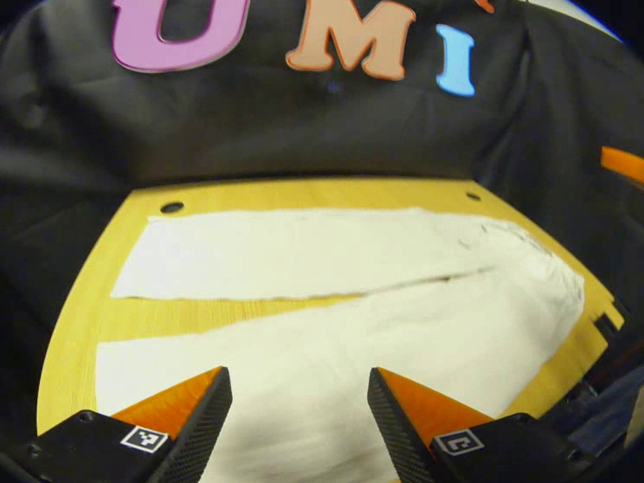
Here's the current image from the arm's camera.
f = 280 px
From where the picture was taken, pixel (412, 356) is about 236 mm away.
The distance separating pixel (437, 339) and pixel (412, 356) is roughly 39 mm.
Ranking pixel (284, 438) and pixel (437, 339) by depth, the farther comes out as pixel (437, 339).
The z-distance from the camera to pixel (164, 364) is 198 mm.
The distance from the camera to pixel (514, 112) comes out to 555 mm.
The camera sees pixel (421, 112) at a depth of 535 mm.
Pixel (164, 364) and pixel (394, 447) sit about 212 mm from each other.
Pixel (394, 447) appears at a camera distance of 79 mm.
